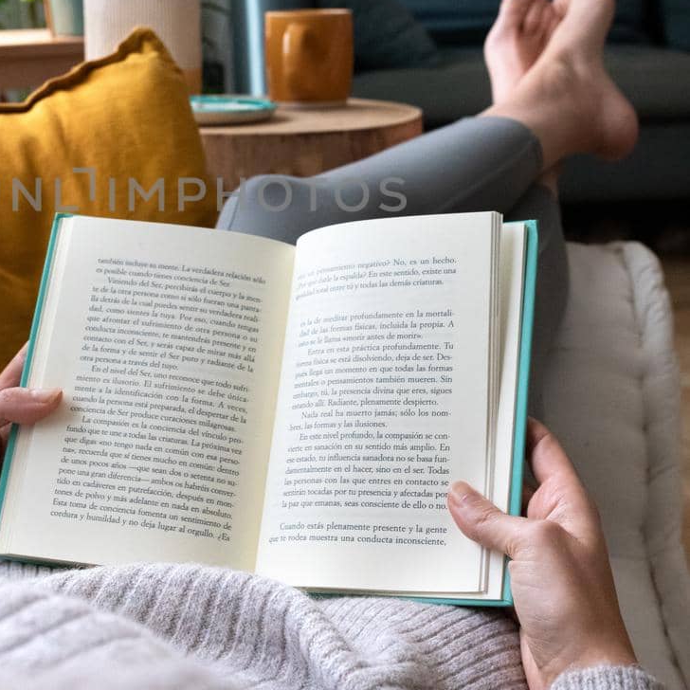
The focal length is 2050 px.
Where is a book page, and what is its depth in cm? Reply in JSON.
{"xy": [383, 407], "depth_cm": 117.1}
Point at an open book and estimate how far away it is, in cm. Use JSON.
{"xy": [275, 402], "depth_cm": 122.8}
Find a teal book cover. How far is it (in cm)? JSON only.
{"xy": [519, 407], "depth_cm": 114.6}
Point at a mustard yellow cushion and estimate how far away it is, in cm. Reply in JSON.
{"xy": [68, 152], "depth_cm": 142.5}
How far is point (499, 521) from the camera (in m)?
1.101
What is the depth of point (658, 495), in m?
1.450
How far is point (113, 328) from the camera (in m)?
1.228
